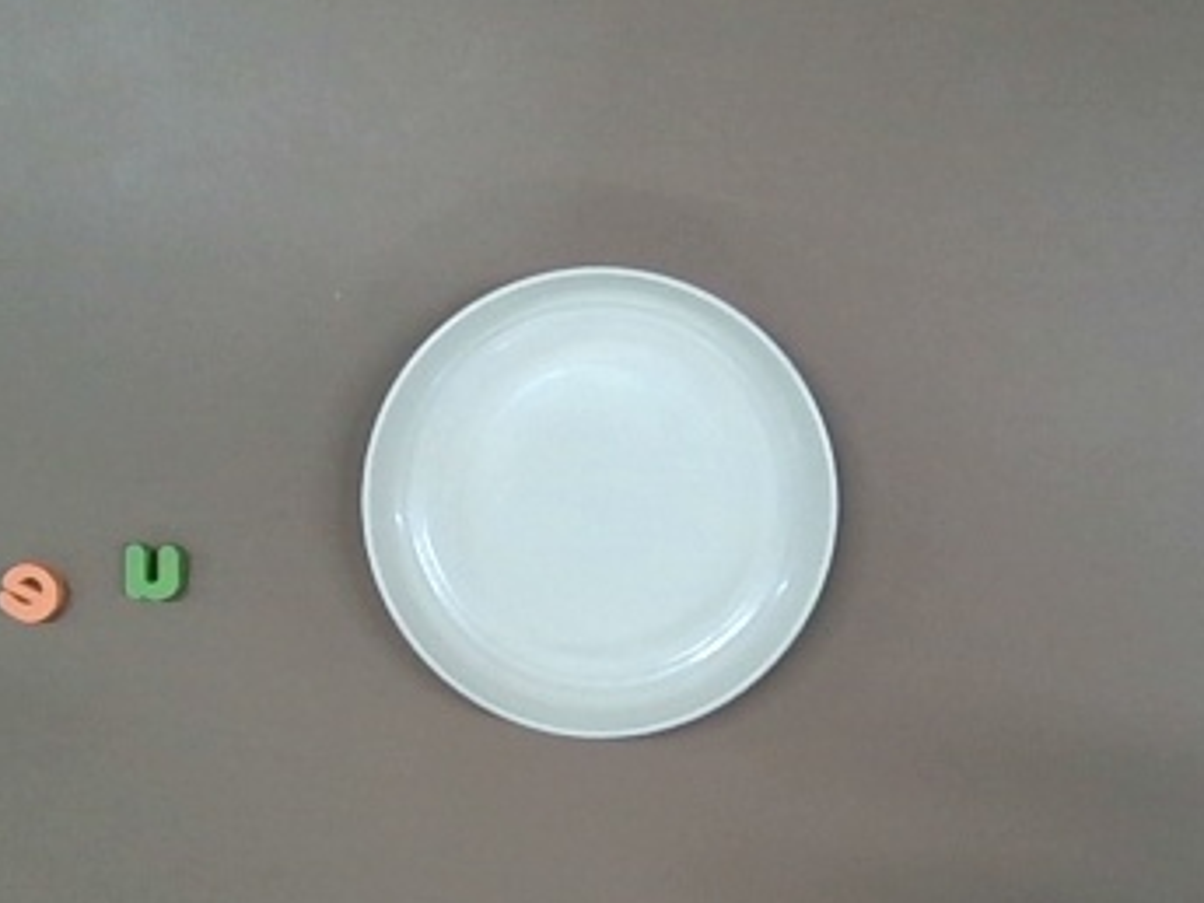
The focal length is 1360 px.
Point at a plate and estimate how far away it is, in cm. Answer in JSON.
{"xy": [600, 474], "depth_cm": 58.3}
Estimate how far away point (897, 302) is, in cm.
58.4
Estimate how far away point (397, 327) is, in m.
0.582
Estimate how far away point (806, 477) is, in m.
0.575
